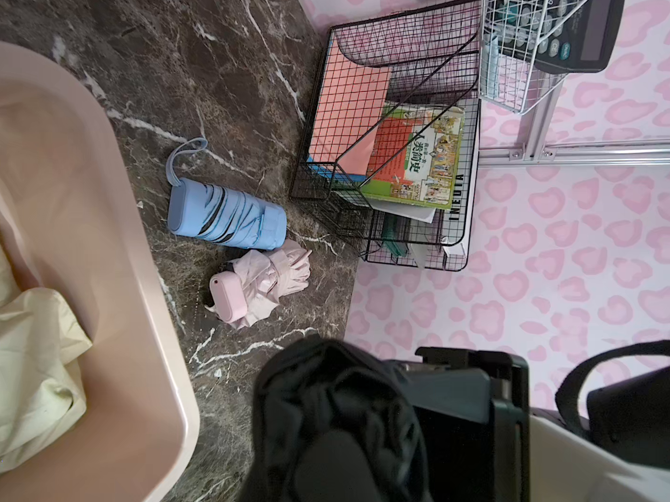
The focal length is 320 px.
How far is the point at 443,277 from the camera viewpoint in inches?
31.89

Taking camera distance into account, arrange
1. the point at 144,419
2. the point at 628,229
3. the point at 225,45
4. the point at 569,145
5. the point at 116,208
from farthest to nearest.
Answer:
1. the point at 569,145
2. the point at 628,229
3. the point at 225,45
4. the point at 144,419
5. the point at 116,208

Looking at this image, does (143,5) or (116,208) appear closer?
(116,208)

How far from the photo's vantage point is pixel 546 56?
38.1 cm

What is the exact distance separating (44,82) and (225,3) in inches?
12.35

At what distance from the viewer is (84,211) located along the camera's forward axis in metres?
0.154

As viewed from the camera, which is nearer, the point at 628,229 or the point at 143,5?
the point at 143,5

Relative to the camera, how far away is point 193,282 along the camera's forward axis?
1.171ft

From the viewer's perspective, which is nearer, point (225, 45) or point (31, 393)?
point (31, 393)

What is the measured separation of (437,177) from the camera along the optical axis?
0.591 metres

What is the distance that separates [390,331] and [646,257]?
558mm

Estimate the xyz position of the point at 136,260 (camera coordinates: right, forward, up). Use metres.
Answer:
(-0.097, 0.155, -0.004)

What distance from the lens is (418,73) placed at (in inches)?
24.10

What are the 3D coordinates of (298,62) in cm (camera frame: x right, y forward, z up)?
(-5.6, 49.4, 26.7)

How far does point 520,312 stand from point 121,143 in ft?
2.604

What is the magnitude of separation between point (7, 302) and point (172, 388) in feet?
0.333

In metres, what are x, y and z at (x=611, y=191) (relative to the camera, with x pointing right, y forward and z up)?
(0.613, 0.716, 0.123)

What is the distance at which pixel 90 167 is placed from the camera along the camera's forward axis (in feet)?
0.454

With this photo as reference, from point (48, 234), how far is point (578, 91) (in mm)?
797

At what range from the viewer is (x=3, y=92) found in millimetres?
123

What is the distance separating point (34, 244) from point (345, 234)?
54.5 cm

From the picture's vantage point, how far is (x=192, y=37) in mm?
330

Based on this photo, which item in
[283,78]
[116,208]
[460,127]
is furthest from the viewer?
[460,127]
